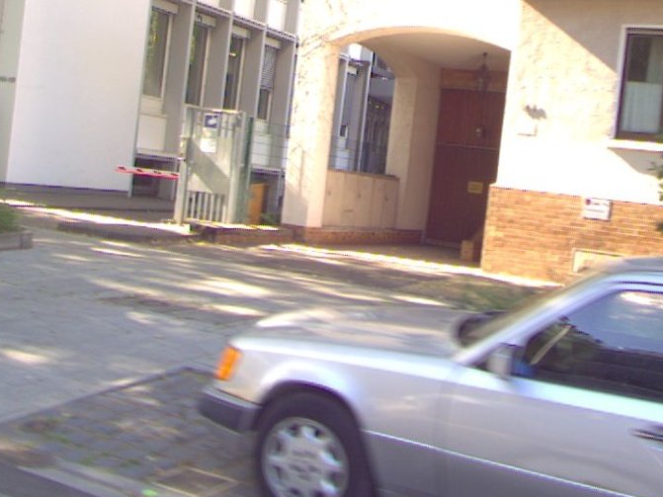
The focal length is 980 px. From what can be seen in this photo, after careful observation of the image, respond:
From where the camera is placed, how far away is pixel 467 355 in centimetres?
436

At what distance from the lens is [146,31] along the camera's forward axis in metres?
25.7

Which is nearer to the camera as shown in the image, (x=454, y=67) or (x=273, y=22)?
(x=454, y=67)

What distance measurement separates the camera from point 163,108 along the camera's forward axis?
90.7ft

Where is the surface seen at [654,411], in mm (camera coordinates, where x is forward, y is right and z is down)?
(5275, 1742, 845)

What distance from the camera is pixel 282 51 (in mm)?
32322

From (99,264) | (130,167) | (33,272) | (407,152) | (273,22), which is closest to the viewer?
(33,272)

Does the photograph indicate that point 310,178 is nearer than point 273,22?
Yes

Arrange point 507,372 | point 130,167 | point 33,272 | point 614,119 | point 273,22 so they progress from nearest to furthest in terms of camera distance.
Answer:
point 507,372
point 33,272
point 614,119
point 130,167
point 273,22

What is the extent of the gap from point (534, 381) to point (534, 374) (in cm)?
3

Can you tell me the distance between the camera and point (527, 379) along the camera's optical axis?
423 cm

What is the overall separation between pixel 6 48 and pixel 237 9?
921 cm

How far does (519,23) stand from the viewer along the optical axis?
52.1 ft

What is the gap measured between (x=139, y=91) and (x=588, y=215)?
47.3 ft

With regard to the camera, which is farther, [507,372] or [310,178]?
[310,178]

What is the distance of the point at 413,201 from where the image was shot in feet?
74.1

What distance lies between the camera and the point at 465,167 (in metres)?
22.9

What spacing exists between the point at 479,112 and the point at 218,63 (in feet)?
31.6

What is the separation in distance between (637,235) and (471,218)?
26.8ft

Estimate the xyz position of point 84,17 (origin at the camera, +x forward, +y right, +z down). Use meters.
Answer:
(23.65, -6.01, -5.44)

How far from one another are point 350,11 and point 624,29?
5.23 meters

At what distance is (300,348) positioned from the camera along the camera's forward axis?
4633mm

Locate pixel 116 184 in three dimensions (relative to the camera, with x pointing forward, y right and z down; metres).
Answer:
(25.47, -5.62, -1.62)
